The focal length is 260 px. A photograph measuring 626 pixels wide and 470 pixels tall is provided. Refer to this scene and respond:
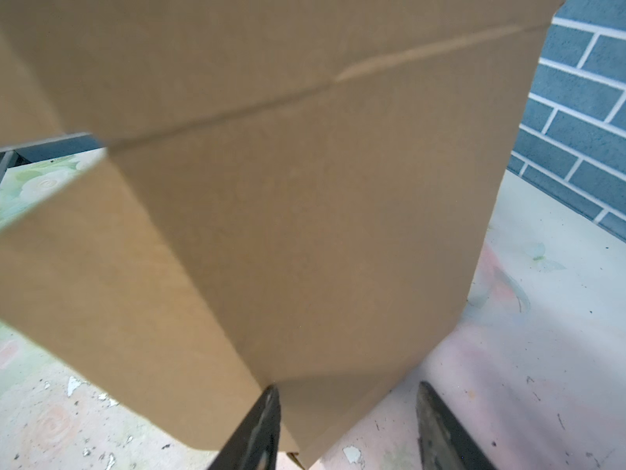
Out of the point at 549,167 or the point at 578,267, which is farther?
the point at 549,167

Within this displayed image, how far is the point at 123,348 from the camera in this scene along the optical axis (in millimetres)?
86

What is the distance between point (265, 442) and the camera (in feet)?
0.251

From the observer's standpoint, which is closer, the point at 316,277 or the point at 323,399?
the point at 316,277

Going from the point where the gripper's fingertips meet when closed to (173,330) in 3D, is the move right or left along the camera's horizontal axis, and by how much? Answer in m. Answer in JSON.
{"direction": "left", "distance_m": 0.049}

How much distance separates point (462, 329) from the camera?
23.8cm

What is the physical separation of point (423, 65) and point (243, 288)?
74 mm

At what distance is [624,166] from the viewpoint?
297 mm

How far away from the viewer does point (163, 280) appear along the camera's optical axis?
65mm

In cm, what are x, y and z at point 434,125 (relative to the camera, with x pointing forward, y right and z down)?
(8.3, 4.0, -3.3)

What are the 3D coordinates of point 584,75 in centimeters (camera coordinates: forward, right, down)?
(31.0, 35.1, -19.4)

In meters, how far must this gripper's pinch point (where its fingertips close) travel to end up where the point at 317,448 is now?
0.099

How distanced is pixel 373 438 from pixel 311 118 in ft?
0.711

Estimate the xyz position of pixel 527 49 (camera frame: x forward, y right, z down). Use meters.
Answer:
(0.092, 0.079, -0.064)

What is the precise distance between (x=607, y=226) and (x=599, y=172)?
0.073m

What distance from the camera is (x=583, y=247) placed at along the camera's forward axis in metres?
0.290

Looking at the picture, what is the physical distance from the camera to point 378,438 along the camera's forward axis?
0.624 ft

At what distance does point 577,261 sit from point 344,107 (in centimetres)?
37.7

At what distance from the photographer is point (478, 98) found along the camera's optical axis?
0.090m

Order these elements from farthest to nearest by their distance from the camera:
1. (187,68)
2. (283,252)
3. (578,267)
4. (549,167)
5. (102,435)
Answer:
1. (549,167)
2. (578,267)
3. (102,435)
4. (283,252)
5. (187,68)

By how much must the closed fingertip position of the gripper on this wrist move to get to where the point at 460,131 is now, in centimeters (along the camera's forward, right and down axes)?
(0.1, 4.4, -8.9)

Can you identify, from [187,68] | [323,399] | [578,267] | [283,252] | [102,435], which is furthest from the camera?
[578,267]

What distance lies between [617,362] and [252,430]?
326 mm

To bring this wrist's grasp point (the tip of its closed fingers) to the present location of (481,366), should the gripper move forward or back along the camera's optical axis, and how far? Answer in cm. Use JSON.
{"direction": "forward", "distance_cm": 12.3}

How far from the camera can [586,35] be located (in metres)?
0.299

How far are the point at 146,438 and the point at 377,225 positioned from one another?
0.239m
